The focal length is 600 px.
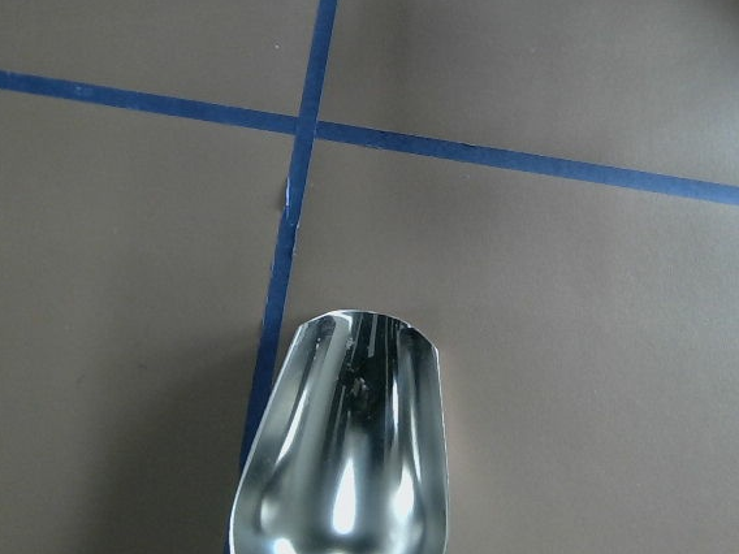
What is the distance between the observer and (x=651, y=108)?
32.6cm

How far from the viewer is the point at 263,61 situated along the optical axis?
0.327 meters

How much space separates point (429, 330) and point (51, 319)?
0.198m

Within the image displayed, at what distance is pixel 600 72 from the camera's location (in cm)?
32.7

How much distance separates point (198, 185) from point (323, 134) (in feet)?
0.236

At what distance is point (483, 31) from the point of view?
1.078ft

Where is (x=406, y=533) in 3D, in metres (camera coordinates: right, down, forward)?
(0.017, 0.119, 0.282)

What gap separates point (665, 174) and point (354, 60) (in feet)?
0.596

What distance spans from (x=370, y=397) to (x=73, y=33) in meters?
0.252

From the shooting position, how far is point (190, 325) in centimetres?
31.9

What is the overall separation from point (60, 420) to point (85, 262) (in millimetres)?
82

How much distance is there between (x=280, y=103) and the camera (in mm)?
326

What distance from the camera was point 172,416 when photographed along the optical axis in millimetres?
316

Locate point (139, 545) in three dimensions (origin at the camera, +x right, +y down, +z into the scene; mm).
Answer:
(-117, 136, 312)

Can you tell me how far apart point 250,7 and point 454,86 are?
0.120m

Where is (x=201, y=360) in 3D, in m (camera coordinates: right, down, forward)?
(-0.088, 0.044, 0.317)

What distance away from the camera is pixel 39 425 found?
315 millimetres

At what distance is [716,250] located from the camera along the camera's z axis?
322 mm
